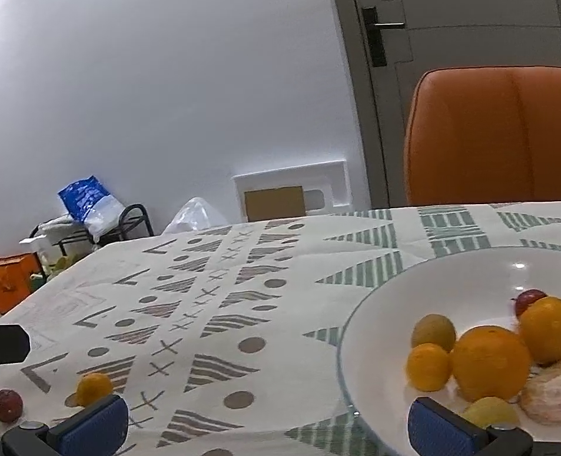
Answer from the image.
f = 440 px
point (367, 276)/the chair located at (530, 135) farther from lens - the chair located at (530, 135)
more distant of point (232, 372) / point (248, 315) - point (248, 315)
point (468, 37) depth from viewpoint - 140.6 cm
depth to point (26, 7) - 173.2 cm
